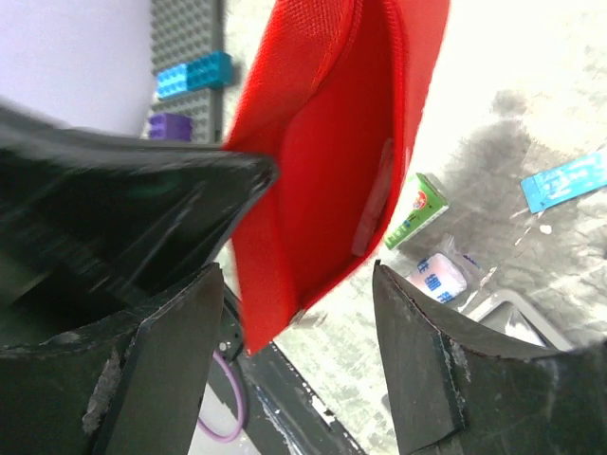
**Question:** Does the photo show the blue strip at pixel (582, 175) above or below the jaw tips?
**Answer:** Above.

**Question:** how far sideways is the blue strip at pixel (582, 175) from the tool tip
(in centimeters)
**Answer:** 18.0 centimeters right.

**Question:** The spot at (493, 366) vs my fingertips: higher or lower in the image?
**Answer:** Lower.

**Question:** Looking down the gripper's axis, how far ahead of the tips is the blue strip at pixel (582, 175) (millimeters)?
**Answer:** 97 millimeters.

